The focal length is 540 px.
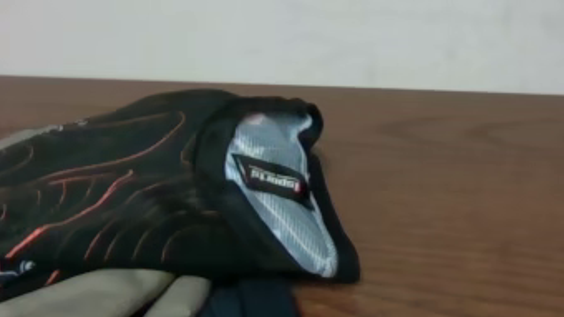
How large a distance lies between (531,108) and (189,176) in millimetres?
395

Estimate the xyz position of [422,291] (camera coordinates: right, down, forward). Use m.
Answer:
(0.089, 0.084, 0.330)

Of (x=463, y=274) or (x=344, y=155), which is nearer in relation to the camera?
(x=463, y=274)

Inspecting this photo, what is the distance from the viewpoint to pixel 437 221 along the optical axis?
38.9 cm

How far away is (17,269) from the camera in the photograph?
251mm

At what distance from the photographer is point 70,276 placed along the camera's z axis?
260 millimetres

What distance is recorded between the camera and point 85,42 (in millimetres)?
677

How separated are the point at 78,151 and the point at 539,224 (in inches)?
12.25

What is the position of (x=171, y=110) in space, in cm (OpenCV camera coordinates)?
(-6.7, -3.0, 35.9)

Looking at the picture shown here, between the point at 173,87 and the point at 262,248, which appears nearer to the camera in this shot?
the point at 262,248

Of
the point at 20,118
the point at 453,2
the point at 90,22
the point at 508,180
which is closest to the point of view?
the point at 508,180

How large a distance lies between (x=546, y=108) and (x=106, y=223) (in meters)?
0.454

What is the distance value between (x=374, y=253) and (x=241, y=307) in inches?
4.63

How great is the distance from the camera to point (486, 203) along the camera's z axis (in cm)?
40.2

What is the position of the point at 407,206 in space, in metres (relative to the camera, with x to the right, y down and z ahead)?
(0.098, 0.037, 0.410)

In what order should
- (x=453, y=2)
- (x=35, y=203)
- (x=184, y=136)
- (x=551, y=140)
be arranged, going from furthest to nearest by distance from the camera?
(x=453, y=2) → (x=551, y=140) → (x=184, y=136) → (x=35, y=203)

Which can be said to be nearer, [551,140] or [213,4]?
[551,140]

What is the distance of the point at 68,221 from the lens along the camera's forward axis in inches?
10.59

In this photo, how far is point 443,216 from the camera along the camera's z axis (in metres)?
0.392

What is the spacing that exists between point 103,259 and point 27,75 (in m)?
0.529

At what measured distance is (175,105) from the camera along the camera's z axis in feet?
1.191

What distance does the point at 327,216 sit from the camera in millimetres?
346
